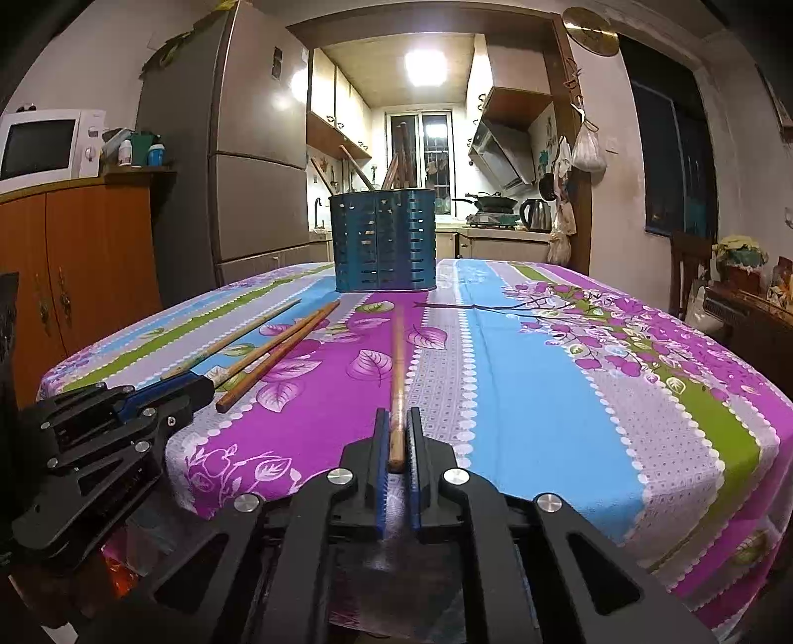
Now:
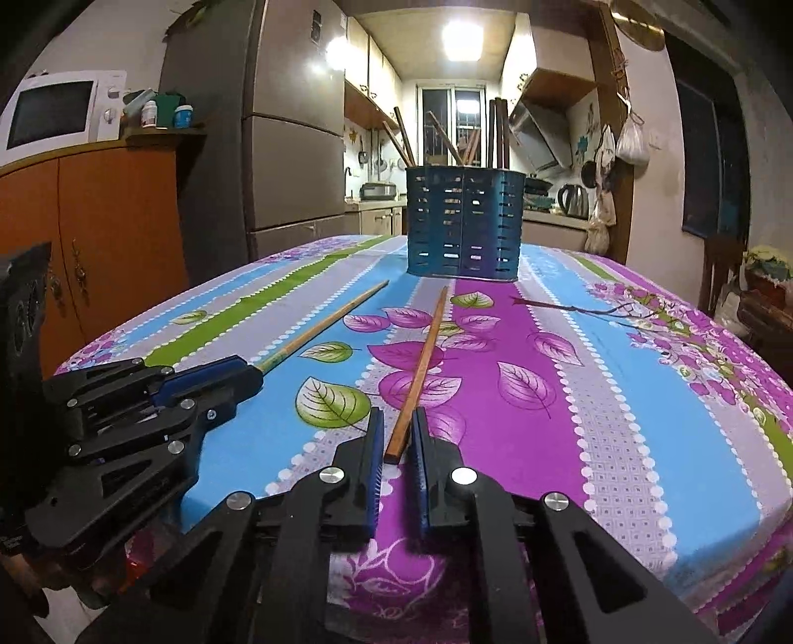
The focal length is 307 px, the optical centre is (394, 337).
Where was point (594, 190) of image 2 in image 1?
[554, 202]
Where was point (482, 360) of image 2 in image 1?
[350, 349]
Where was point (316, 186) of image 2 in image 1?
[279, 217]
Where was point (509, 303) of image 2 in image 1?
[409, 307]
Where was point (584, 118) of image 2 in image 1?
[543, 132]
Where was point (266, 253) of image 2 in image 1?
[227, 282]
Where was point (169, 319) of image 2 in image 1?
[135, 336]
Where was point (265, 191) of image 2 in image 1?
[230, 225]
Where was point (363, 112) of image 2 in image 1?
[332, 142]
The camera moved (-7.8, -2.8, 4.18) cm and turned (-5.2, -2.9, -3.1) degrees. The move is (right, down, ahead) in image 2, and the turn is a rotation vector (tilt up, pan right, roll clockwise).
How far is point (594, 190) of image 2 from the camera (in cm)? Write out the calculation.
Match in image 1: (554, 202)
Lens distortion: too large to triangulate
Depth by eye ≈ 117.5 cm
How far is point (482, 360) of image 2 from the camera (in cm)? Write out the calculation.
Match in image 1: (350, 349)
Lens distortion: small
With the camera's turn undone = (350, 349) rotated by (5.2, 2.9, 3.1) degrees = (366, 319)
Shift in x = 366 - 482 = -116 px
Pixels from centre = 366 - 394 = -28 px
Depth = (focal length * move right - pixels from centre * move ahead) / shift = (307 * (-7.8) - (-28) * 4.18) / (-116) = (-2394.6 - (-117.04)) / (-116) = -2277.56 / (-116) = 19.6 cm
